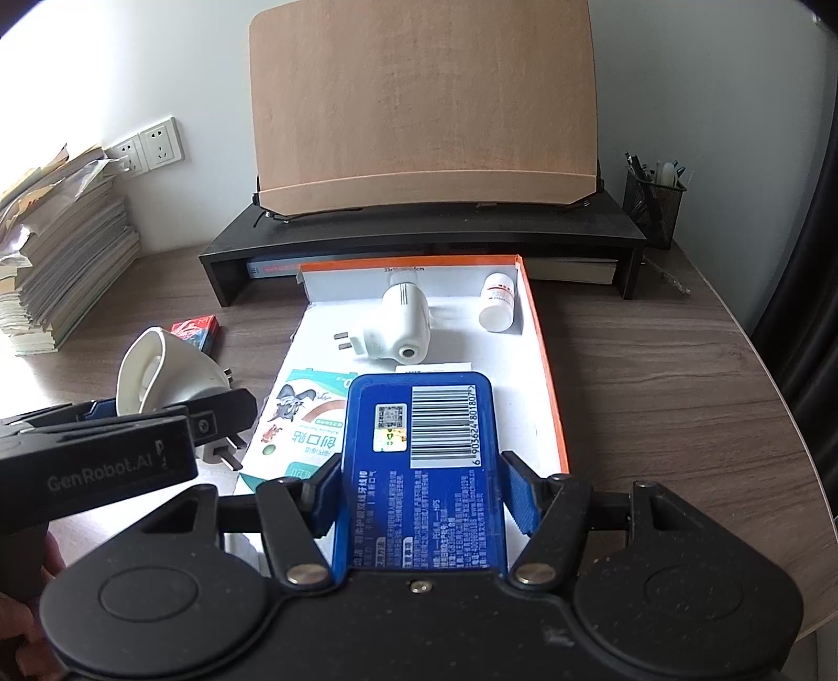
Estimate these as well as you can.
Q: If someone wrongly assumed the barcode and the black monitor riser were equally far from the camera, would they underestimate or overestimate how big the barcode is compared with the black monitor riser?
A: overestimate
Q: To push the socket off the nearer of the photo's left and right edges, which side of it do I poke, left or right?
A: right
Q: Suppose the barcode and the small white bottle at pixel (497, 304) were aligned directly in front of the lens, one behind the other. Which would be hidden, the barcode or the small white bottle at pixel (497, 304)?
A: the small white bottle
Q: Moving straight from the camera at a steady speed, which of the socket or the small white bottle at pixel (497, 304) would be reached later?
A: the small white bottle
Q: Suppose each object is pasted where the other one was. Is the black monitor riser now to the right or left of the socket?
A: left
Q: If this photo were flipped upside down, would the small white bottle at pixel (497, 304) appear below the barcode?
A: yes
